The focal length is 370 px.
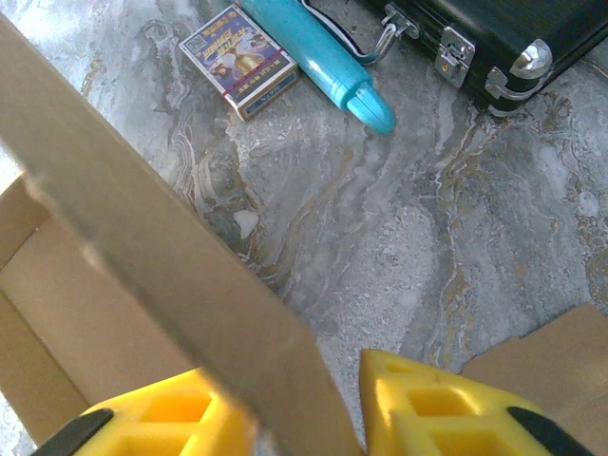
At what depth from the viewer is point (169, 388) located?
72 mm

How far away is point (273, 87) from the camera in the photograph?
0.290 m

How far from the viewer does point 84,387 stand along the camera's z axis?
9.51 inches

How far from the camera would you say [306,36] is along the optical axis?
0.910ft

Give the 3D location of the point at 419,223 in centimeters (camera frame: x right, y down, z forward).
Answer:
(7.9, -0.3, 25.8)

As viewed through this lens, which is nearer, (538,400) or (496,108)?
(538,400)

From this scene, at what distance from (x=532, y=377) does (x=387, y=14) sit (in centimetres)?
27.2

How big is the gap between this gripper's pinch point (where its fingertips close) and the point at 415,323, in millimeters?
166

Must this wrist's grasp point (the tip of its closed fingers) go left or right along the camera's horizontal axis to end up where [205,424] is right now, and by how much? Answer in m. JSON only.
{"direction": "left", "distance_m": 0.017}

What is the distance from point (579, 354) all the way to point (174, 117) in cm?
33.7

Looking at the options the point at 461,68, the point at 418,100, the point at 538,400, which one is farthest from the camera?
the point at 418,100

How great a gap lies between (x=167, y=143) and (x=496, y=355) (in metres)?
0.287

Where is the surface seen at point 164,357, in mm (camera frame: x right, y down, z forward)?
(-89, 82, 235)

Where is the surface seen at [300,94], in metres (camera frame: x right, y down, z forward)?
(-0.004, -0.109, 0.300)

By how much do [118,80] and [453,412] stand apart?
36.9 cm

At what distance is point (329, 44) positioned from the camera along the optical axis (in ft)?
0.895

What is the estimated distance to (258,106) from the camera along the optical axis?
0.971 ft

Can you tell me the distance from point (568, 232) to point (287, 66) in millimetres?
231

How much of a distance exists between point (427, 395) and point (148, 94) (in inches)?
13.15

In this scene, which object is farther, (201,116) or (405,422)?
(201,116)

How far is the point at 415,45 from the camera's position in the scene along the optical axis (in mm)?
286

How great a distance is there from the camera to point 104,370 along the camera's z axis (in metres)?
0.242

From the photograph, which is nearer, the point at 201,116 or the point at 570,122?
the point at 570,122

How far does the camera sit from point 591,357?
0.220 meters

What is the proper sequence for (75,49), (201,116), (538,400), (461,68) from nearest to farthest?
(538,400) < (461,68) < (201,116) < (75,49)

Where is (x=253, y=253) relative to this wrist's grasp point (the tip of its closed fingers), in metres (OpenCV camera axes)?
(-0.039, -0.017, 0.177)

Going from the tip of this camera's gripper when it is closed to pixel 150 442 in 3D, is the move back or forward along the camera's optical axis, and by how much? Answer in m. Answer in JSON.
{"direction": "back", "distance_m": 0.034}
